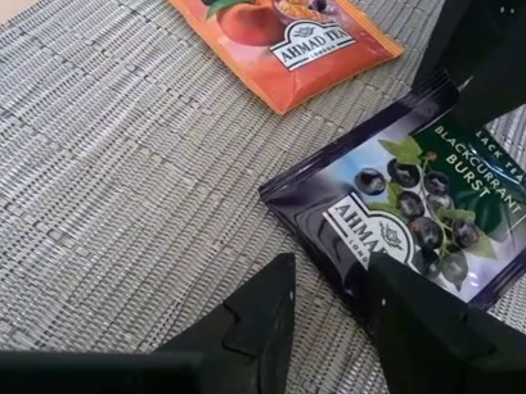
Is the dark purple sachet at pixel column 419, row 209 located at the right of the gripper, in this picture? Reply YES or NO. YES
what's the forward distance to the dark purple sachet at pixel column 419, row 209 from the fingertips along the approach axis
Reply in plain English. Depth-wise, along the approach, the dark purple sachet at pixel column 419, row 209 lies in front of the fingers by 2.4 cm.
